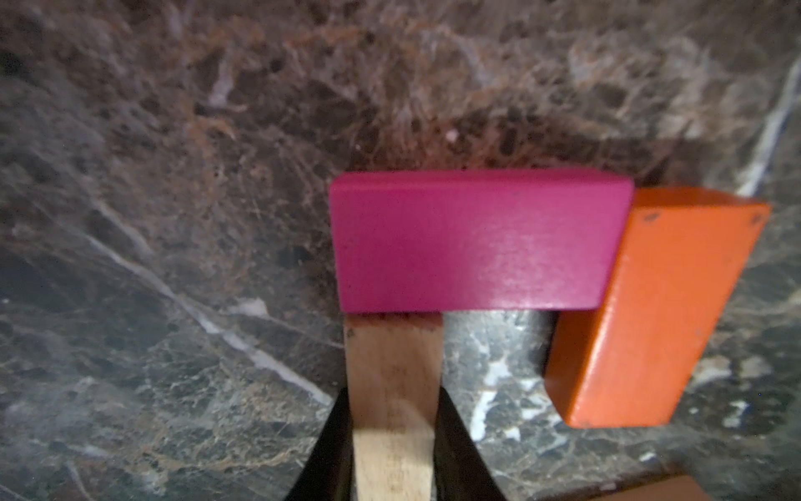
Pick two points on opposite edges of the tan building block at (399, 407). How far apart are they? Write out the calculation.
True size ≈ 2.4 cm
Opposite edges: (350, 408), (438, 407)
Apparent size = √((438 − 350)² + (408 − 407)²) = 88 px
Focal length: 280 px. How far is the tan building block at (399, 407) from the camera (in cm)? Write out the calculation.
Distance from the camera = focal length × true size ÷ apparent size = 280 × 2.4 ÷ 88 = 7.6 cm
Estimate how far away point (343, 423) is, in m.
0.074
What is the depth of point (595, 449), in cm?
10.5
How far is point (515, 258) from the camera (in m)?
0.060
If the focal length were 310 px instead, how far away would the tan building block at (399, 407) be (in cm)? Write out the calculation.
Distance from the camera = focal length × true size ÷ apparent size = 310 × 2.4 ÷ 88 = 8.5 cm
